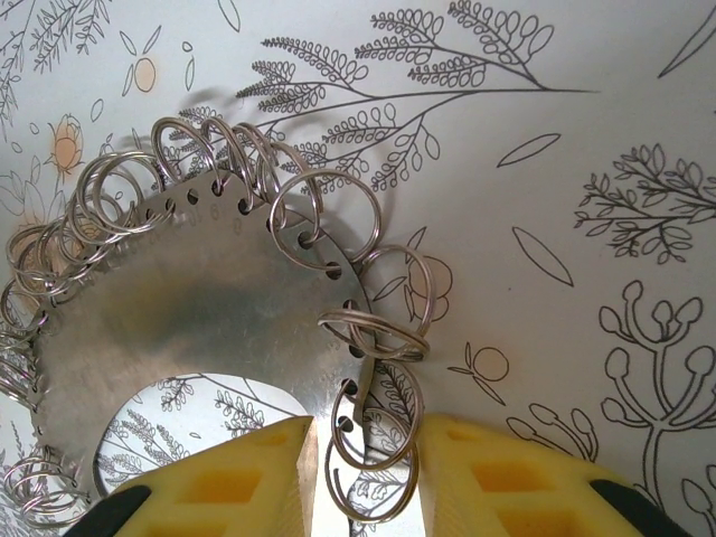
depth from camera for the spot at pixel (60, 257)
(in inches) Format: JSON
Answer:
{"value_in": 6}
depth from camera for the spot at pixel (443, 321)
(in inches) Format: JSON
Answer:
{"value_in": 3}
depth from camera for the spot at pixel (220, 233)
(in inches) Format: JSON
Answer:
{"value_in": 4}
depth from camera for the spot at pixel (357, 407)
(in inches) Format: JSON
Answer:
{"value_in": 4}
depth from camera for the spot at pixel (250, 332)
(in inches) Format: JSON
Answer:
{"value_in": 4}
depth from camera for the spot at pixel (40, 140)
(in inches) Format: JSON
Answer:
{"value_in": 6}
